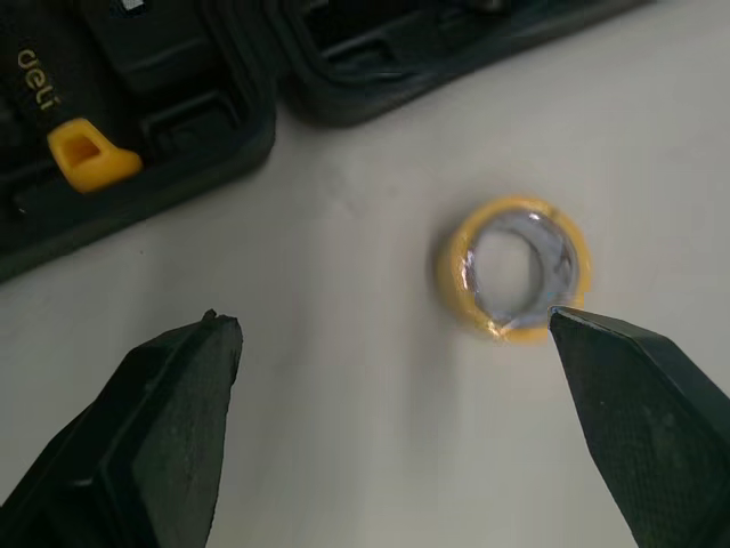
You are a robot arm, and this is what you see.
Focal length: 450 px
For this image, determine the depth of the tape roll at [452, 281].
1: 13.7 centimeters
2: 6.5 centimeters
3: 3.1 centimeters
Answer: 1
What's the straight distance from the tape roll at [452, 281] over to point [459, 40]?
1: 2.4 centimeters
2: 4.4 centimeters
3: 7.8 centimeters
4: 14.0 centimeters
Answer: 3
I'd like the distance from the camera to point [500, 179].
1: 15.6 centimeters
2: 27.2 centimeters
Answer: 1
